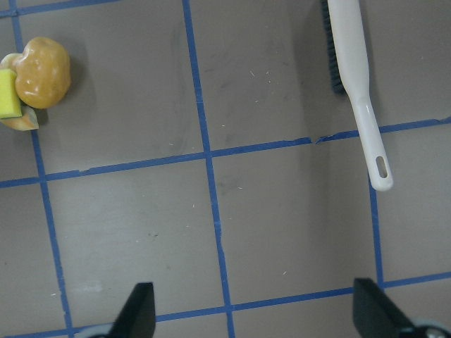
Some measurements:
how big is the handle at pixel (379, 170) lengthwise Best guess, 121mm.
What's the distance to the handle at pixel (379, 170) from the camera position? Its depth is about 409mm.
